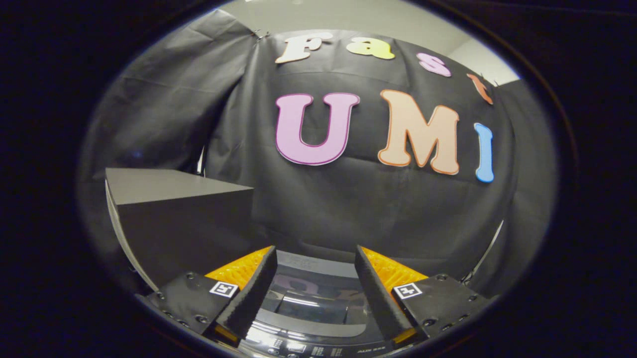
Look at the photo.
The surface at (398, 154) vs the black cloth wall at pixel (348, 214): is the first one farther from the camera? no
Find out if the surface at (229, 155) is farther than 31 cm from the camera yes
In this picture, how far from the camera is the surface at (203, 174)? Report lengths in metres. 0.582 m
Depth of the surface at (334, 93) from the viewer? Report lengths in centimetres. 47.6 cm
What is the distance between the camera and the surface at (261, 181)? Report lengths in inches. 22.8 in
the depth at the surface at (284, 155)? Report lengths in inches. 21.4 in
